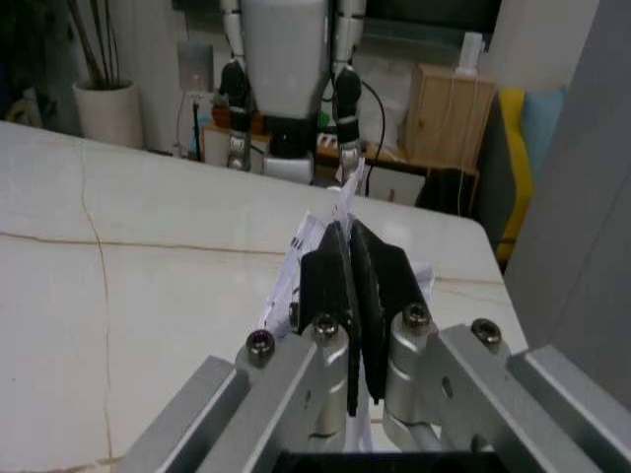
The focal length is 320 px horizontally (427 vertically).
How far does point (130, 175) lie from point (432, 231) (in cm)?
62.0

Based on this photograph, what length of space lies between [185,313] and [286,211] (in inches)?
10.18

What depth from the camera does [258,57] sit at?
2.267ft

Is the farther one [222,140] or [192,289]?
[222,140]

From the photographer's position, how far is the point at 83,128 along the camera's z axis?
2180 mm

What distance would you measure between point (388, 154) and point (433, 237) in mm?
1443

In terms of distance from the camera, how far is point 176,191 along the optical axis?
2.080 ft

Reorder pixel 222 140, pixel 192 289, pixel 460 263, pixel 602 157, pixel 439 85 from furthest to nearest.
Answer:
pixel 222 140, pixel 439 85, pixel 602 157, pixel 460 263, pixel 192 289

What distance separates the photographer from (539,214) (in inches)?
49.26

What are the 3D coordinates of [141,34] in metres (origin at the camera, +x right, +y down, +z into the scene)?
(-1.247, -1.081, 2.282)

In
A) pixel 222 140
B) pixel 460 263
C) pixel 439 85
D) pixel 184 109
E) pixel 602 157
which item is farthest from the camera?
pixel 184 109

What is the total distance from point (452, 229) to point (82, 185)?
0.73 m

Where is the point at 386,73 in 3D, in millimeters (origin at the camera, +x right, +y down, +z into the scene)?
(464, -765, 2013)

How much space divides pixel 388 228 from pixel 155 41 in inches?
92.79

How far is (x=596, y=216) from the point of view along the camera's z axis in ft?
3.13

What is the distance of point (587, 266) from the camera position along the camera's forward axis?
0.96 metres

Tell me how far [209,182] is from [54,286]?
31.3 cm

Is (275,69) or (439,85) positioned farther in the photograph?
(439,85)

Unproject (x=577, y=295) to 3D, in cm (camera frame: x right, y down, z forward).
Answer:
(83.1, 14.5, 99.2)

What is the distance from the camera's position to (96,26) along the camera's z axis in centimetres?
211.1

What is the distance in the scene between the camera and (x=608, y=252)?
893mm

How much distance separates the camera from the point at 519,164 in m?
1.55
